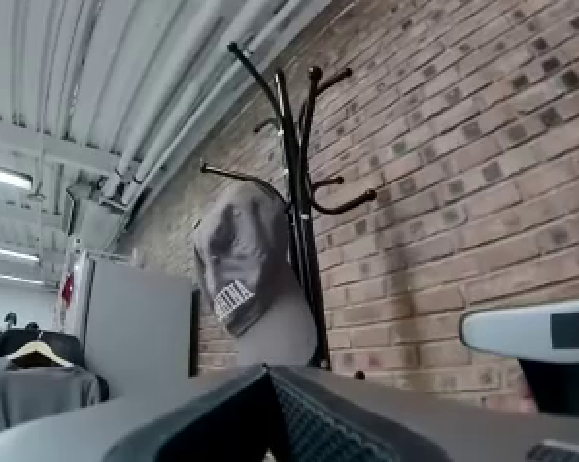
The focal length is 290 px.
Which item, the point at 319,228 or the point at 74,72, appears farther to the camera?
the point at 74,72

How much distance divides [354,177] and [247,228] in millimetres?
617

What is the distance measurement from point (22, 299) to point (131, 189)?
2861mm

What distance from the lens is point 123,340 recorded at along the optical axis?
111.6 centimetres

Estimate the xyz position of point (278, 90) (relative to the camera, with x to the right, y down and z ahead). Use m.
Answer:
(-0.023, -0.332, 0.650)

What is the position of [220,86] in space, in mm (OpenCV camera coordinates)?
(-414, -889, 1655)

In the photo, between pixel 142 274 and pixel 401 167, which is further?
pixel 142 274

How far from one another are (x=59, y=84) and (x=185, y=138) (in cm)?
114.8

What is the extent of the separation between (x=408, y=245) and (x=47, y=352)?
4.143ft

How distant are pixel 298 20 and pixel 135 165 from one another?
72.56 inches

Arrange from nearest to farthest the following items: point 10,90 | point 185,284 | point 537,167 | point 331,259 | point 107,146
1. point 537,167
2. point 331,259
3. point 185,284
4. point 10,90
5. point 107,146

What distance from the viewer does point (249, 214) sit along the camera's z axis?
370mm

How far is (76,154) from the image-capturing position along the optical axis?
242.5cm

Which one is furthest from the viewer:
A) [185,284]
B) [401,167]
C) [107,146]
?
[107,146]

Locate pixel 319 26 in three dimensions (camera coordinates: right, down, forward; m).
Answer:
(0.159, -1.007, 1.272)

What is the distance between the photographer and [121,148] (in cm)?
265.6

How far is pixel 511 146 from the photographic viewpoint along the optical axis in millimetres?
564

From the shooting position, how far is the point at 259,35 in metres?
1.371

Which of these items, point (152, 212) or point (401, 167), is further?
point (152, 212)

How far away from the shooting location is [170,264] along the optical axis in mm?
2008

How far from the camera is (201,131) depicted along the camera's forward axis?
208.9 cm

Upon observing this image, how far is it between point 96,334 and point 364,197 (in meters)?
1.185

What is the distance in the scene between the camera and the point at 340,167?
95.3cm
